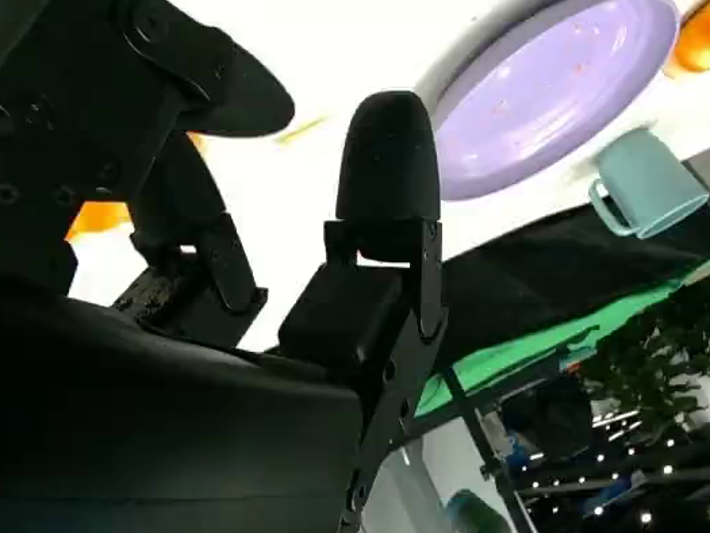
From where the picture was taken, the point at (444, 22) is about 27 centimeters away.
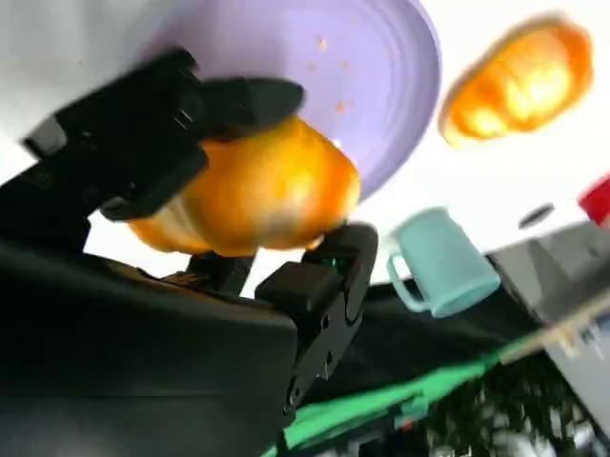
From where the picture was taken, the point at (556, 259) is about 175 centimeters away.
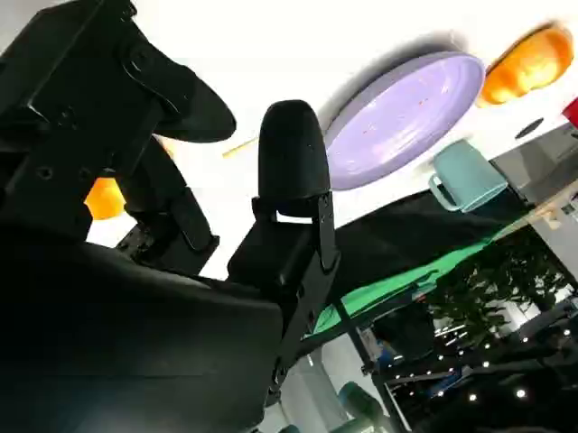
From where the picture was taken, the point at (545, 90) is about 54 centimeters away.
